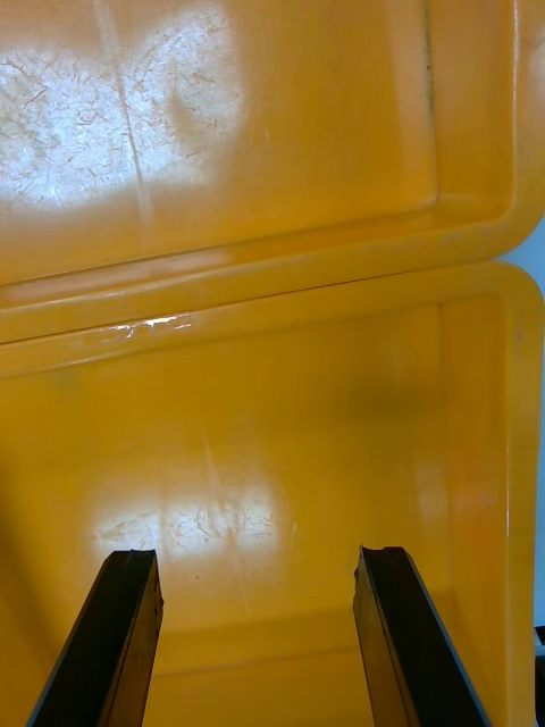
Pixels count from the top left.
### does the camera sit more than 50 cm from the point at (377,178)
no

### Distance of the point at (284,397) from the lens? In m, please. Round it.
about 0.27 m

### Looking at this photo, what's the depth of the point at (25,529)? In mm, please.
about 296 mm

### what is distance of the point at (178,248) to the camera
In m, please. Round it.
about 0.24 m

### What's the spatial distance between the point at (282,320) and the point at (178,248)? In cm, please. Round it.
about 9 cm

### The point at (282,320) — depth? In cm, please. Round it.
about 19 cm

